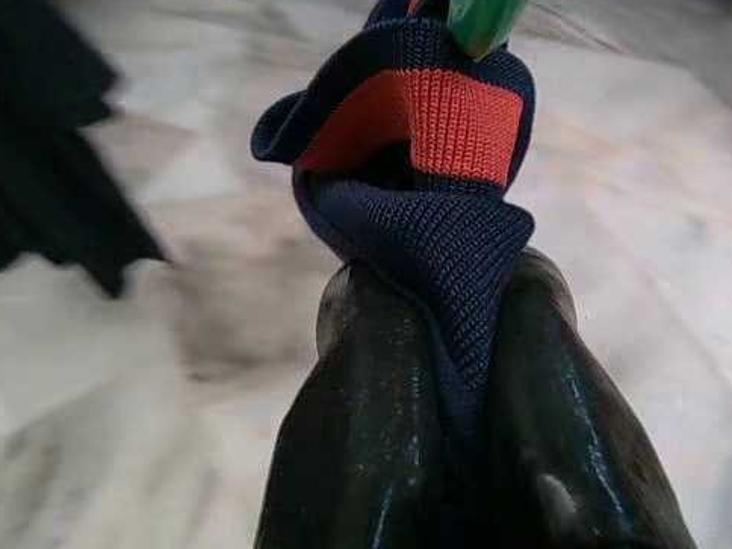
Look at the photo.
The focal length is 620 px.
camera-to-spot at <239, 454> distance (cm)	80.2
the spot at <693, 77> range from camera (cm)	98.8
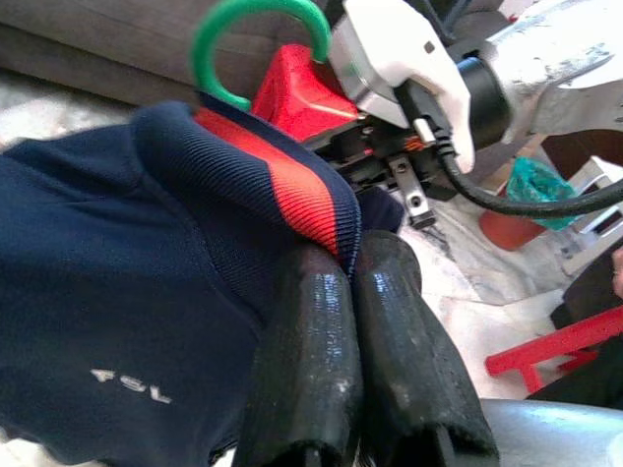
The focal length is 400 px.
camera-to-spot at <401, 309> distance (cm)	6.6
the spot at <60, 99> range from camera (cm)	106.3
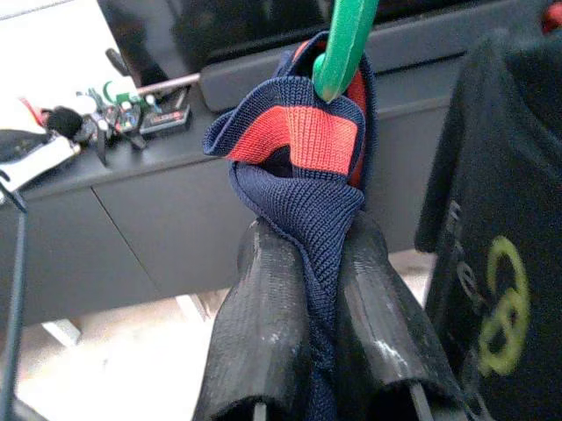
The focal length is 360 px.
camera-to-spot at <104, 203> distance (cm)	67.8
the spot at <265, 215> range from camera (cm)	7.8
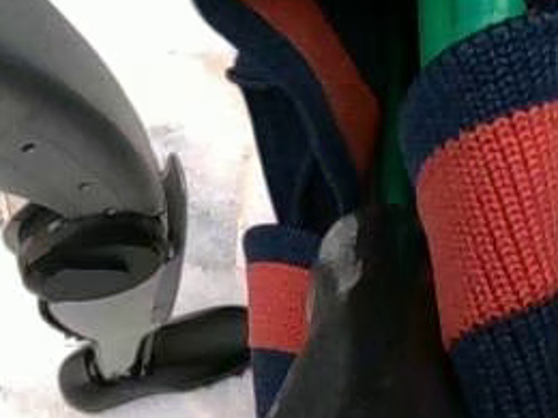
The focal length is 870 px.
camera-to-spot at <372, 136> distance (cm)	8.9
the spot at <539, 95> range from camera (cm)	6.2
